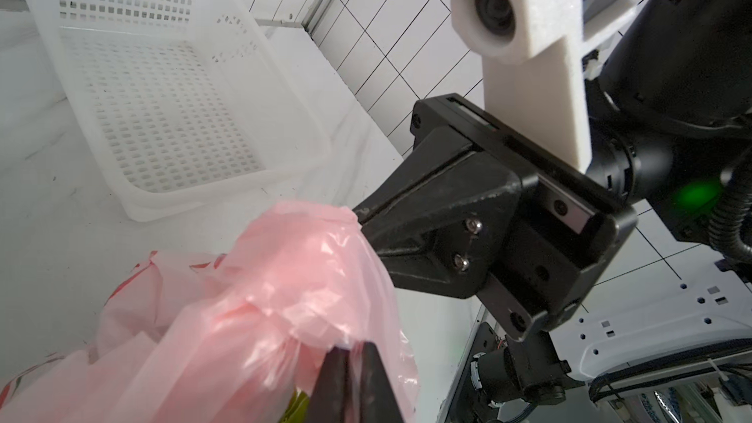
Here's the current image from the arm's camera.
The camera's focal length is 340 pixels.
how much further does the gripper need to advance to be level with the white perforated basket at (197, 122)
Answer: About 38.1 cm.
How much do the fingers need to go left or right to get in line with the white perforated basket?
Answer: Looks like 20.1 cm to the left.
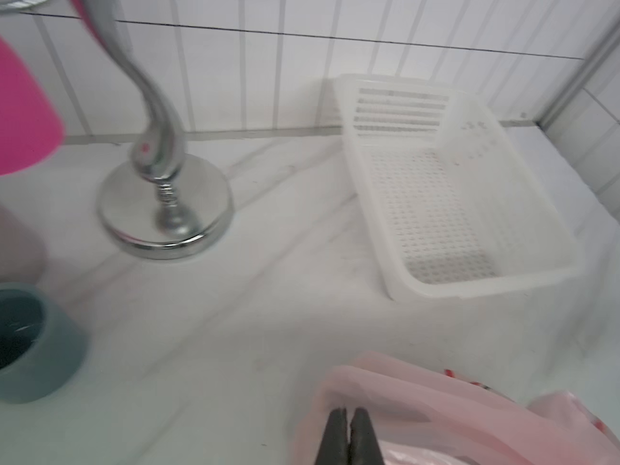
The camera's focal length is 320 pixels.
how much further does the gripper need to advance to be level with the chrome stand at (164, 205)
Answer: About 29.0 cm.
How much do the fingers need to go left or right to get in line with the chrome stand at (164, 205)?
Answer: Looks like 20.6 cm to the left.
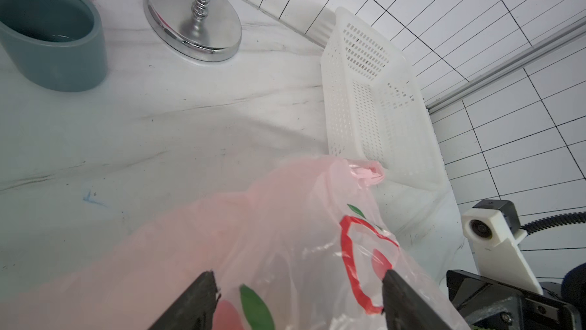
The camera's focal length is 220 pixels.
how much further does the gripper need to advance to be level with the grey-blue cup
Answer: About 18.2 cm.
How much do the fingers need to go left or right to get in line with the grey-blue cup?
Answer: Looks like 23.9 cm to the left.
